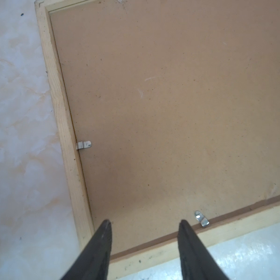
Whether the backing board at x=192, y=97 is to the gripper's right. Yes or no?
Yes.
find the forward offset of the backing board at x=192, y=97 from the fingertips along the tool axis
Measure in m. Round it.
0.13 m.
